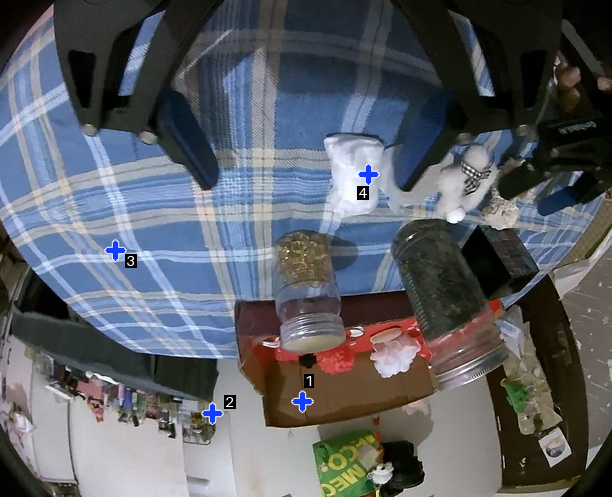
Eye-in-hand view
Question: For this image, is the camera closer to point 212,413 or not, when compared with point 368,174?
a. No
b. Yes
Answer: a

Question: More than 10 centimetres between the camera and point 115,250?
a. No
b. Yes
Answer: b

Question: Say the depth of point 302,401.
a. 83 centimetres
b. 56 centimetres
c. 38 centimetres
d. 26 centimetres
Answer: c

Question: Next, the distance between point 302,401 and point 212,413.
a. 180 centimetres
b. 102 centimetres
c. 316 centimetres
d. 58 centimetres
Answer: b

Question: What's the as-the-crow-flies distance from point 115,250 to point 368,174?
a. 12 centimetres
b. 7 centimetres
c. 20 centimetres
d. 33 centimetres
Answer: c

